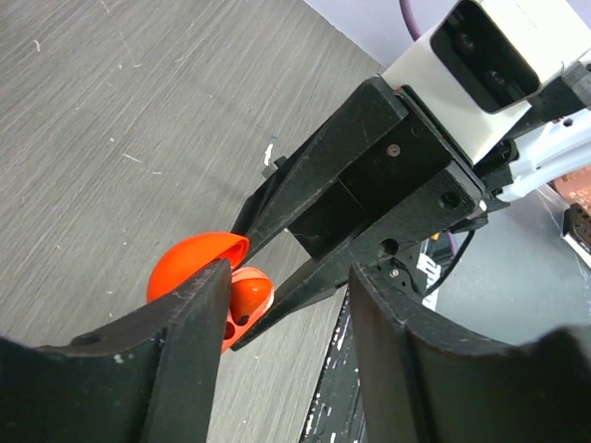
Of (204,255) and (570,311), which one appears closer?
(204,255)

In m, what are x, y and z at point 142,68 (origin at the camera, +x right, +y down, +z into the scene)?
(-0.163, -0.163, 0.410)

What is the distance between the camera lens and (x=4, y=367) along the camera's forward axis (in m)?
0.038

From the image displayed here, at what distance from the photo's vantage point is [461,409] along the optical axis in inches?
2.24

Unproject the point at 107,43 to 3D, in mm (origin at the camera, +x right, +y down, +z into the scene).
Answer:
(-195, -185, 400)

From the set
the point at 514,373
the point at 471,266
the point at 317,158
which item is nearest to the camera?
the point at 514,373

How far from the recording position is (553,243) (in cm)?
68.9

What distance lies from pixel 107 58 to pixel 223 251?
1.151 feet

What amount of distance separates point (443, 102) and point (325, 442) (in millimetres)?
333

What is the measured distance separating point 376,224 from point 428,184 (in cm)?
2.7

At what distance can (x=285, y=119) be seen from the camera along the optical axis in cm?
48.5

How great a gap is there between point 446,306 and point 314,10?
470 mm

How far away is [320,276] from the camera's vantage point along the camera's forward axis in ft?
0.555

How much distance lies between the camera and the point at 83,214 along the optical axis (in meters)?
0.334

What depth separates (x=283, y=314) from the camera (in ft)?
0.552

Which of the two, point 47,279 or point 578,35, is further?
point 47,279

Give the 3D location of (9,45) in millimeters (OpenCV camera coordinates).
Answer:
(-261, -161, 351)

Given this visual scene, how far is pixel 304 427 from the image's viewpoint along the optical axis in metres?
0.366

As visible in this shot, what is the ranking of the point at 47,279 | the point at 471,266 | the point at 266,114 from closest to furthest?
the point at 47,279
the point at 266,114
the point at 471,266

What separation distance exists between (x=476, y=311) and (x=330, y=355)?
250 mm

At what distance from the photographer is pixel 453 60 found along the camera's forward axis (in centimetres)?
15.7

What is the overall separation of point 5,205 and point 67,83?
0.437 feet

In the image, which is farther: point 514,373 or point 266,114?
point 266,114
